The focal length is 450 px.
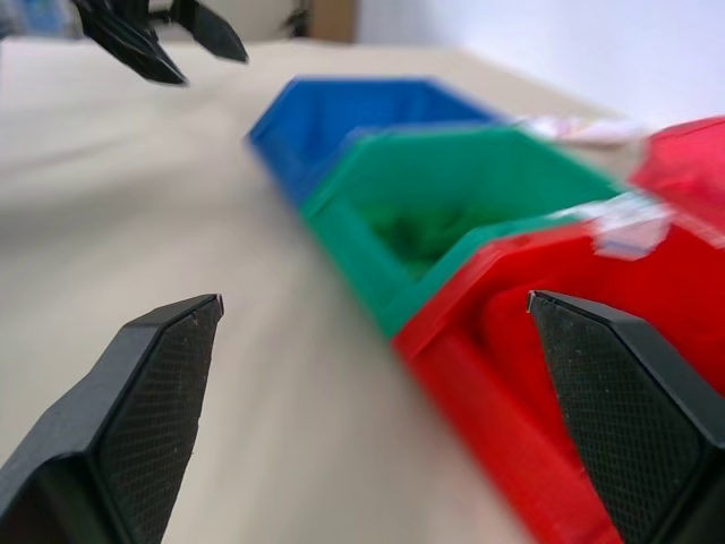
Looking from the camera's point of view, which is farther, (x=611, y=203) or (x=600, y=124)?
(x=600, y=124)

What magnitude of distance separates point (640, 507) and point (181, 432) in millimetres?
73

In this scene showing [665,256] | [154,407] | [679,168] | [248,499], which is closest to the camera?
[154,407]

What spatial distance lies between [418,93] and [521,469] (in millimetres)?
339

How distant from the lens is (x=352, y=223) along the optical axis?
0.258 metres

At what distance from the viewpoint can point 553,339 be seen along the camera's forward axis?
0.092 m

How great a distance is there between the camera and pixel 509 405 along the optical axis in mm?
177

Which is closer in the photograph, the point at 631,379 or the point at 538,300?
the point at 631,379

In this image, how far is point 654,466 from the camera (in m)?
0.062

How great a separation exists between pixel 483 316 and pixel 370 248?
0.076 metres

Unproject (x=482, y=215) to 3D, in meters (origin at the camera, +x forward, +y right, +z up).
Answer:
(0.330, 0.093, 0.041)

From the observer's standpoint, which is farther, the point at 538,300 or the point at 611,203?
the point at 611,203

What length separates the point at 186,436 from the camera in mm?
79

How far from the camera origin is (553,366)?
0.093m

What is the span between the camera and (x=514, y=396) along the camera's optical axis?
0.181 m

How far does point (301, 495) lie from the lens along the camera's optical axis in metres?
0.177

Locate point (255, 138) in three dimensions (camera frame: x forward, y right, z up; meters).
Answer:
(0.351, -0.079, 0.103)

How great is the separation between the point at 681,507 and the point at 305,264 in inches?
9.66

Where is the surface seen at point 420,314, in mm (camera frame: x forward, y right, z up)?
(203, 29, -20)

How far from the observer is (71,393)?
2.39 inches

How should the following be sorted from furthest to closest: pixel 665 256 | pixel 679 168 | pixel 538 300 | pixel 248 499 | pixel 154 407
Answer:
pixel 679 168 > pixel 665 256 > pixel 248 499 > pixel 538 300 > pixel 154 407

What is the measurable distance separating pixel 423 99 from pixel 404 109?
0.063 feet
